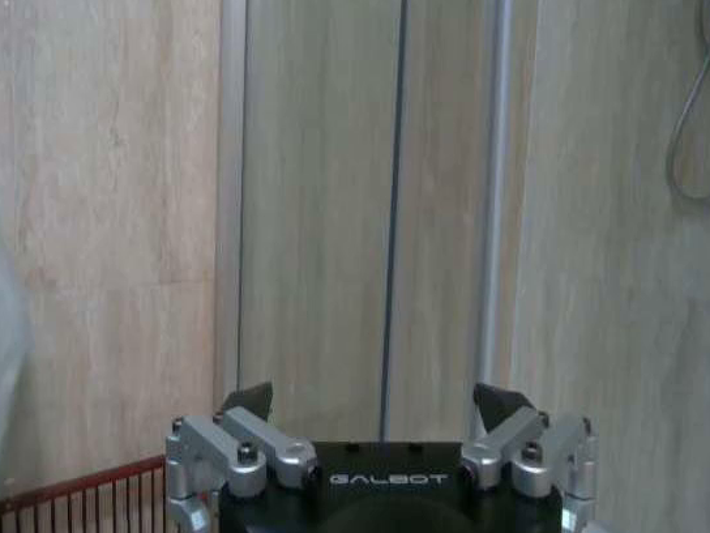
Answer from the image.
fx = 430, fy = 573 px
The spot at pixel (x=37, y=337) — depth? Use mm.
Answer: Approximately 563 mm.
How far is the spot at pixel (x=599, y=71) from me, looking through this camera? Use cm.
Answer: Approximately 100.0 cm.
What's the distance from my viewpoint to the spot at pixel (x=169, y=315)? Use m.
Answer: Approximately 0.658 m.
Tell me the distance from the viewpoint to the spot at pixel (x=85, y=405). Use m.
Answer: Approximately 0.605 m.
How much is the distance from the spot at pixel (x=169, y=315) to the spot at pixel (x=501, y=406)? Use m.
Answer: Approximately 0.595 m.
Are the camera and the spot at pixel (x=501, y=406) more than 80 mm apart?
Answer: Yes.
